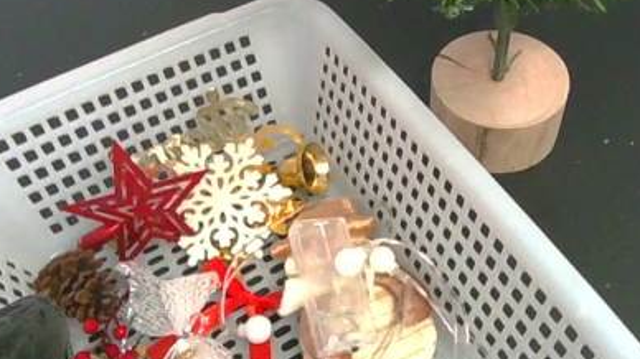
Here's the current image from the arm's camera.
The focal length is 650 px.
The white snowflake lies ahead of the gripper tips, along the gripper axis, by 27.4 centimeters.
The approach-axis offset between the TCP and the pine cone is 21.6 centimeters.
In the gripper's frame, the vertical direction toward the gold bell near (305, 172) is down.
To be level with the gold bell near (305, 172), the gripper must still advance 30.7 centimeters.
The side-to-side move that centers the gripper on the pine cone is 17.4 centimeters left.
